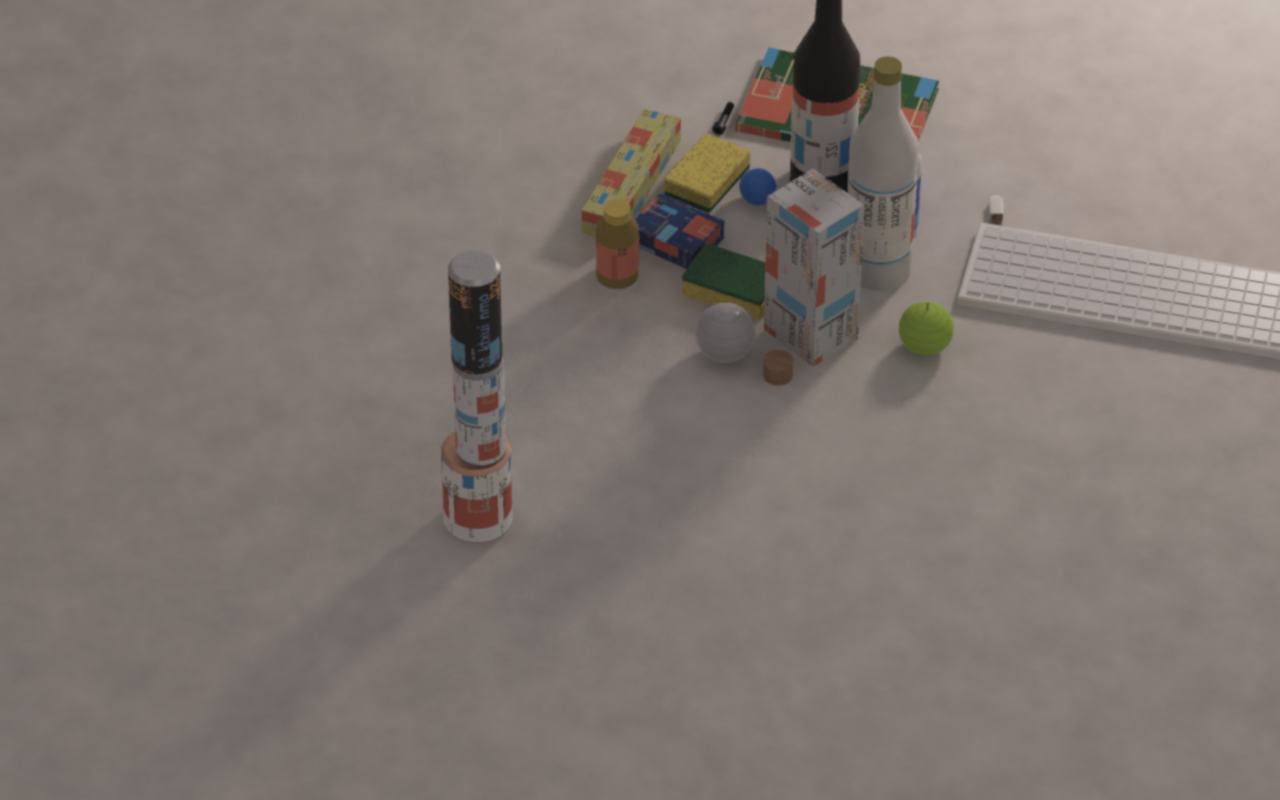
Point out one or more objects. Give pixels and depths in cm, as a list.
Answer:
- cylinder [778, 367]: 514.4 cm

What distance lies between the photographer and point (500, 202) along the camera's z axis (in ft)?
17.62

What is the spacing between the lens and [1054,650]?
4874mm

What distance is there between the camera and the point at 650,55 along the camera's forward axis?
18.237ft

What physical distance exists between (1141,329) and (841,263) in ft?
1.19

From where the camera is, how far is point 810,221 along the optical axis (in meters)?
5.05

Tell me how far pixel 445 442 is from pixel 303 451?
217 millimetres

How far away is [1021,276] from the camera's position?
526.1cm

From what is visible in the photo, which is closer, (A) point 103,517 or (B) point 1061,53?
(A) point 103,517

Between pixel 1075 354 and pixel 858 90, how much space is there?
394mm

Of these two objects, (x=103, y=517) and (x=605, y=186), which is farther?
(x=605, y=186)

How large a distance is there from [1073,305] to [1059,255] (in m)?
0.08

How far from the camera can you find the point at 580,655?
486.9 centimetres

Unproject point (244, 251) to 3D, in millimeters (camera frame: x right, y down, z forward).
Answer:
(-450, -169, 5312)

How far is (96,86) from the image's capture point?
5.52 m

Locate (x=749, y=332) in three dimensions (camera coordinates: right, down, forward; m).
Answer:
(0.121, -0.074, 5.148)

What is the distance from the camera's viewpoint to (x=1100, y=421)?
16.788 ft
